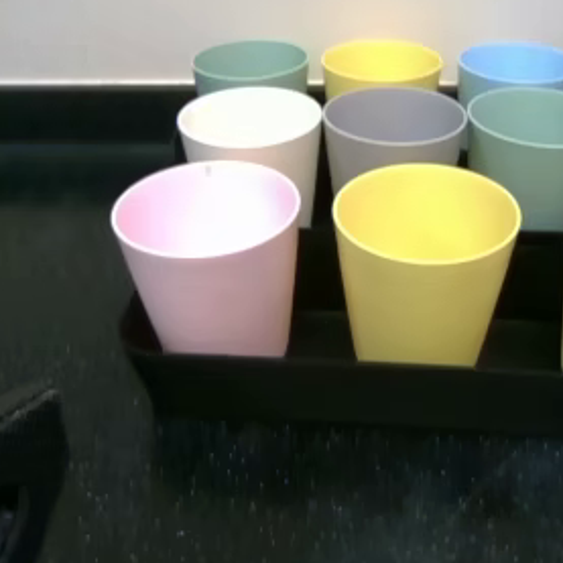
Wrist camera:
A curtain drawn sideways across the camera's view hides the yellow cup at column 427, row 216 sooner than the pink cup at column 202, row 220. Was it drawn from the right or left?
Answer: right
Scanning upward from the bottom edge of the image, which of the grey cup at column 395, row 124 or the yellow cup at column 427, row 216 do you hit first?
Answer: the yellow cup
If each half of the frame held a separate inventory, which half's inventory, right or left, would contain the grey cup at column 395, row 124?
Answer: right
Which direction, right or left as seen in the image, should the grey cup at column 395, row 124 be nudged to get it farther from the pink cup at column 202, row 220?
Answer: right
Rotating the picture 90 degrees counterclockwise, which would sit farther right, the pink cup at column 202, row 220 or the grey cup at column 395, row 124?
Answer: the pink cup
